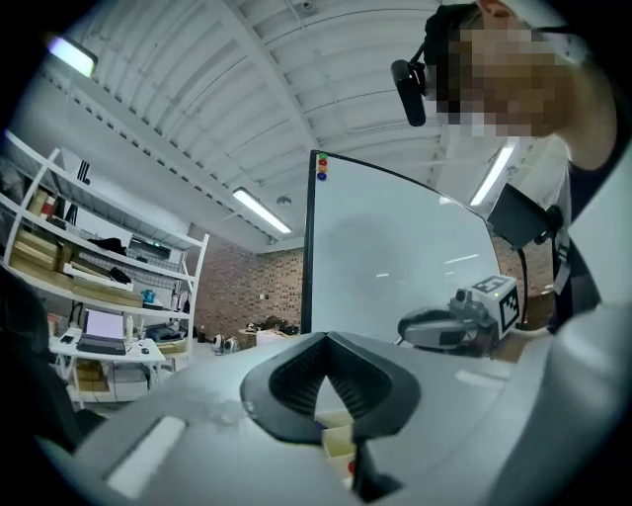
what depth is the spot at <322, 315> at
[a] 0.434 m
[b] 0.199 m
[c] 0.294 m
[c] 0.294 m
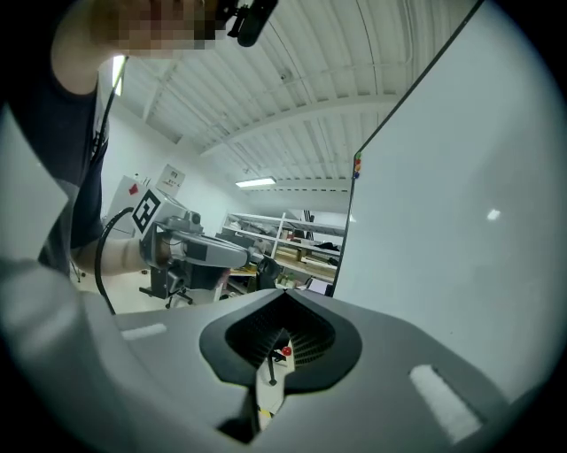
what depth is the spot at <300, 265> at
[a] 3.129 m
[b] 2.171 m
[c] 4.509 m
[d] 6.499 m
[b] 2.171 m
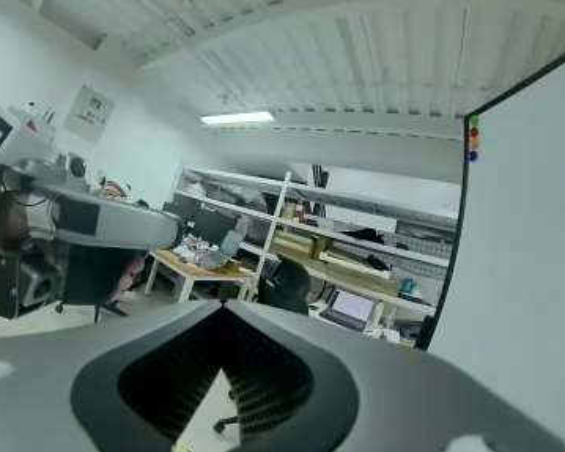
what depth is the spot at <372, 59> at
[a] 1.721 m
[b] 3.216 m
[a] 1.721 m
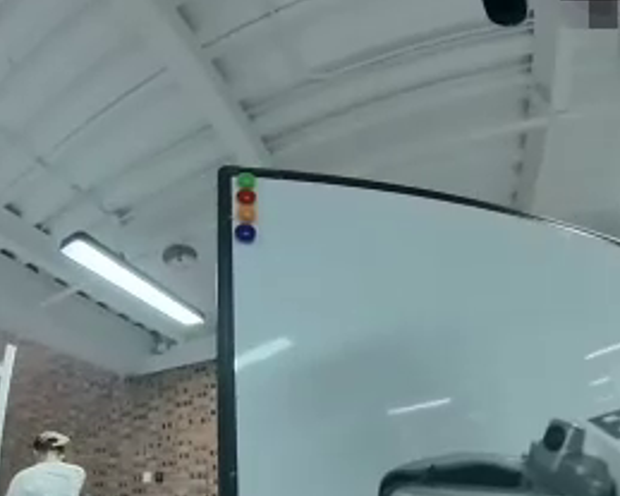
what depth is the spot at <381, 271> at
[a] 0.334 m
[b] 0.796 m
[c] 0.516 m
[c] 0.516 m
